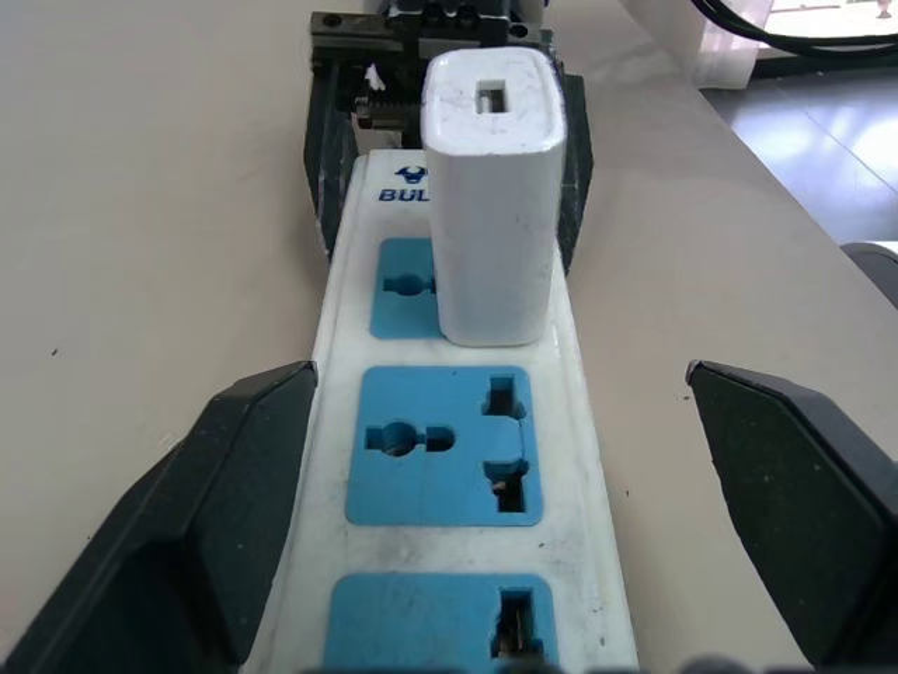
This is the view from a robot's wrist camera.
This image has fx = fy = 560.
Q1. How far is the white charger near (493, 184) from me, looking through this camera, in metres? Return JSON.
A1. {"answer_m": 0.089}

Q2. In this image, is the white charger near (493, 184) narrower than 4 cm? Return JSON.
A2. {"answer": true}

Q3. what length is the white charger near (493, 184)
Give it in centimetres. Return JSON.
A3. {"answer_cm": 5.8}

